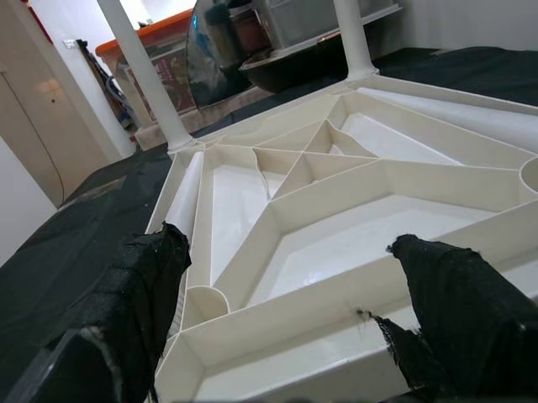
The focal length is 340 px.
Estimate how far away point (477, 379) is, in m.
0.067
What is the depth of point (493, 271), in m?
0.072
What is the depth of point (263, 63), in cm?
79.8
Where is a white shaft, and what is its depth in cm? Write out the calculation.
Location: (172, 128)
Edges: (135, 76), (154, 67)
Size in pixels = sqrt((154 - 135)^2 + (76 - 67)^2) = 21 px
True size: about 3.2 cm
Depth = focal length * true size / size in pixels = 340 * 3.2 / 21 = 51.8 cm
